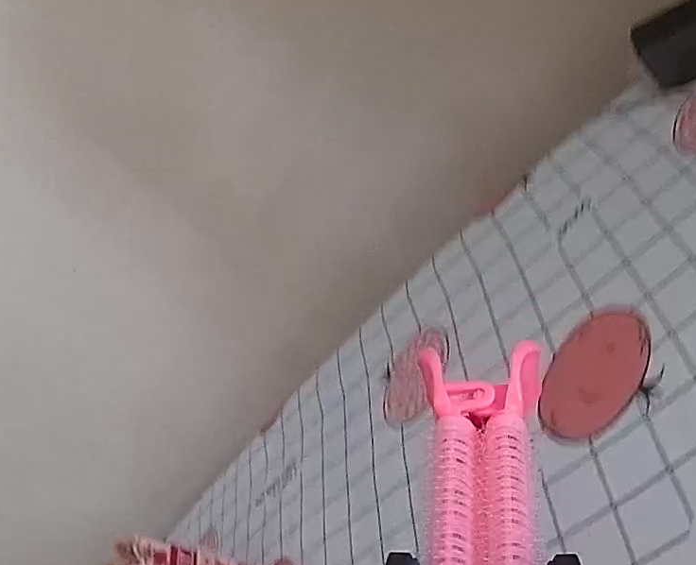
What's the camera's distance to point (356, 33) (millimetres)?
Around 413 millimetres.
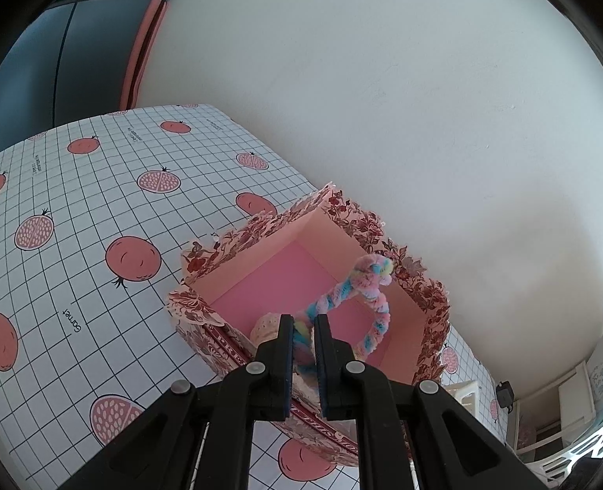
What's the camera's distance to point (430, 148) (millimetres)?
Around 416 millimetres.
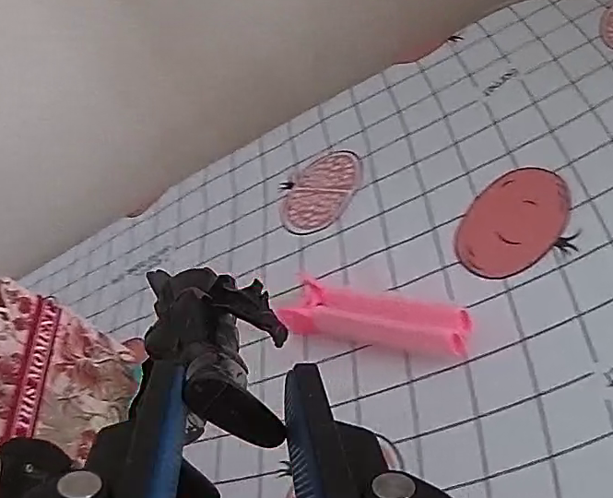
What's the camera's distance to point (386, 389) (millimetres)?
Around 274 millimetres.
